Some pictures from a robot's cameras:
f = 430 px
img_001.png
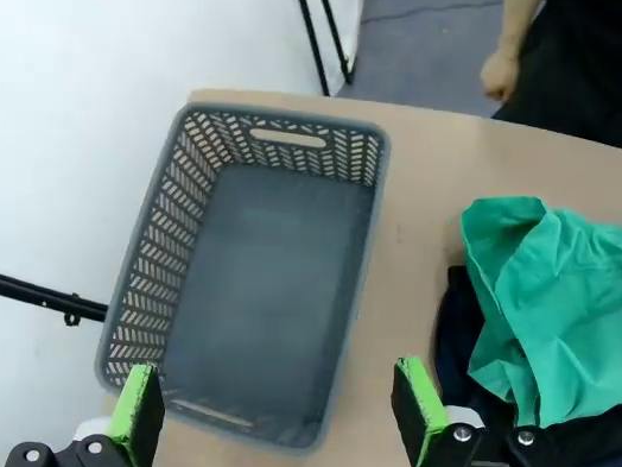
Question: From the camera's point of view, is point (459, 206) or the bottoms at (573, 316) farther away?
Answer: point (459, 206)

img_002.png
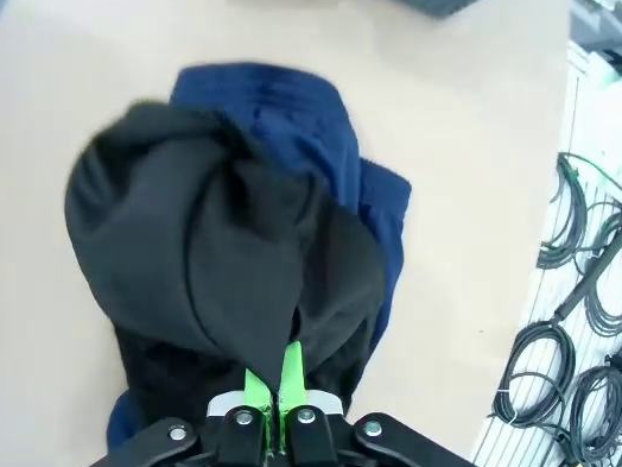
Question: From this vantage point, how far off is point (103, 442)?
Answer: 34.1 centimeters

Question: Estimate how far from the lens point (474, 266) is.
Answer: 41.4 centimeters

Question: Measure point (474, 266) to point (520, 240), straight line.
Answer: 6.7 centimeters

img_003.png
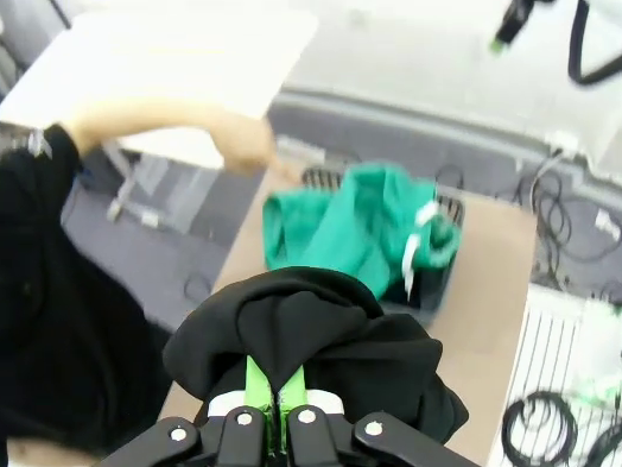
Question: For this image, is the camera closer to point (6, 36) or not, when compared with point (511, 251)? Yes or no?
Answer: no

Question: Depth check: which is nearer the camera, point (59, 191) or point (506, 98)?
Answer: point (59, 191)

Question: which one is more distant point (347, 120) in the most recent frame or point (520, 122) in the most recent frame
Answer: point (347, 120) in the most recent frame

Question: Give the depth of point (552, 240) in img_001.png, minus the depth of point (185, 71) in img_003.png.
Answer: -83.1 centimeters

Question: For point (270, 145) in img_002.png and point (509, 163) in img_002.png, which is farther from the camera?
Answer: point (509, 163) in img_002.png

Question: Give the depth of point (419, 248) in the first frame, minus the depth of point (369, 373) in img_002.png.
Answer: 9.1 centimeters

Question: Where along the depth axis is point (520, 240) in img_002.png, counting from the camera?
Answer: 42.7 centimeters

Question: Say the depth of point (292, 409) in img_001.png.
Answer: 44.4 centimeters

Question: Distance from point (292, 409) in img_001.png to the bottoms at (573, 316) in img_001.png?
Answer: 31.9 centimeters

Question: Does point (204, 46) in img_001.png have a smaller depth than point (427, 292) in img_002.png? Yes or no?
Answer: no

